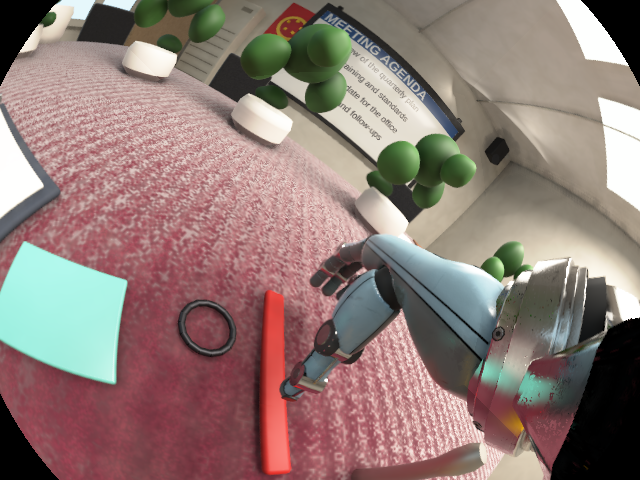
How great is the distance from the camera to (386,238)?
0.130 meters

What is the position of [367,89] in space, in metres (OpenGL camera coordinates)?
(0.655, 2.076, -2.394)

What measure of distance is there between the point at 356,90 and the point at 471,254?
3.158 metres

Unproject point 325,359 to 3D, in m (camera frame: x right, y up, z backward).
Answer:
(0.003, -0.070, -0.112)

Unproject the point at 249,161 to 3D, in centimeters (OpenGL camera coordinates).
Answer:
(-19.5, 21.7, -54.2)

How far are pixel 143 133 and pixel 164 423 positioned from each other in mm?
483

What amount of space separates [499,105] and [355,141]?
2.502 meters

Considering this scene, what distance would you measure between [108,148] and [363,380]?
553mm

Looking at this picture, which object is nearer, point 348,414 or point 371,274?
point 371,274

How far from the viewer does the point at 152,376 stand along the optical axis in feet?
0.365

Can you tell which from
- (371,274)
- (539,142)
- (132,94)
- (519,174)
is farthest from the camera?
(519,174)

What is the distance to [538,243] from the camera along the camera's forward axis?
194.3 centimetres

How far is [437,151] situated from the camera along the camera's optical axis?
0.661 meters

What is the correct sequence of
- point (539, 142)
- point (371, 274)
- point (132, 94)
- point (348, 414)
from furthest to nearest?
point (539, 142), point (132, 94), point (348, 414), point (371, 274)

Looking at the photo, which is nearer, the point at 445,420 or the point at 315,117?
the point at 445,420

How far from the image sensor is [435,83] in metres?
2.359

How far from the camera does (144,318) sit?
0.140 m

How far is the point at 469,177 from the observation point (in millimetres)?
607

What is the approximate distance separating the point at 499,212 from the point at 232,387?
4.234 metres

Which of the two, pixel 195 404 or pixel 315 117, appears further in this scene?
pixel 315 117

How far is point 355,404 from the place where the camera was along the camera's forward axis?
0.725ft

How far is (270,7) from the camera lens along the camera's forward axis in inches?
67.86

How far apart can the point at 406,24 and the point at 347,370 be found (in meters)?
3.978
